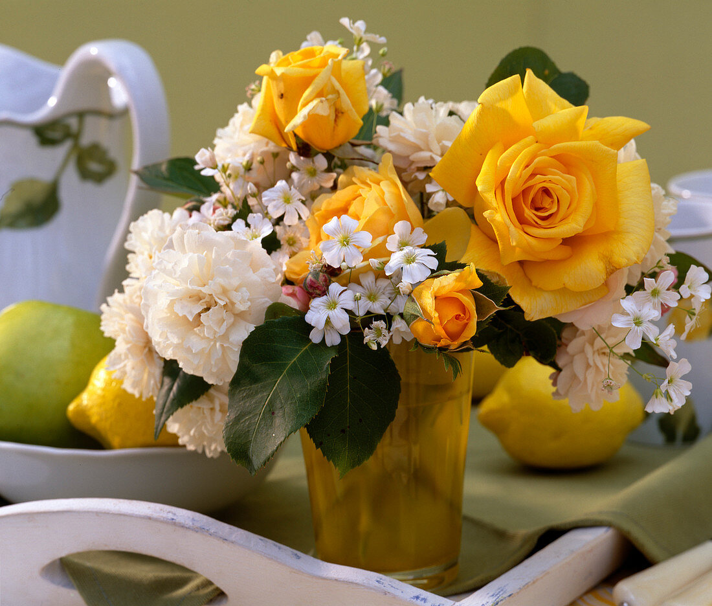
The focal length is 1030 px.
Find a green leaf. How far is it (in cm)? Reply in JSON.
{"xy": [274, 389], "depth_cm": 40.8}
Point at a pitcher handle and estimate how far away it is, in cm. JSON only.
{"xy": [142, 132], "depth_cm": 67.6}
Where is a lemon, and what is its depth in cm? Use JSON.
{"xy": [555, 421], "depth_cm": 60.2}
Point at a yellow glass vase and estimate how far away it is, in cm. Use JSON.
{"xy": [401, 480], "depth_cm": 46.8}
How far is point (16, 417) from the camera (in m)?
0.556
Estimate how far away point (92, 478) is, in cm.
52.3
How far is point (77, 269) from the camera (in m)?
0.783
